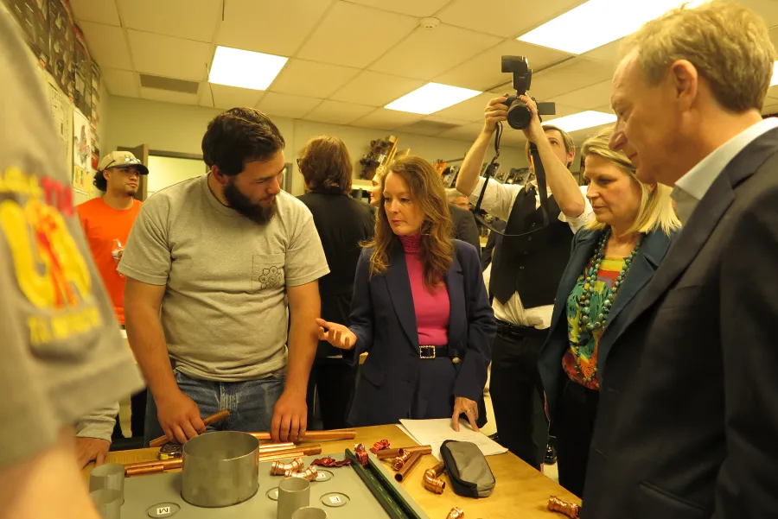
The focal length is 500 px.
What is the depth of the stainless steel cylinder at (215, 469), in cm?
91.7
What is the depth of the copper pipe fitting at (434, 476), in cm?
105.7
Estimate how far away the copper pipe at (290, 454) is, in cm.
113.7
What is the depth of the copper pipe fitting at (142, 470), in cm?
103.0
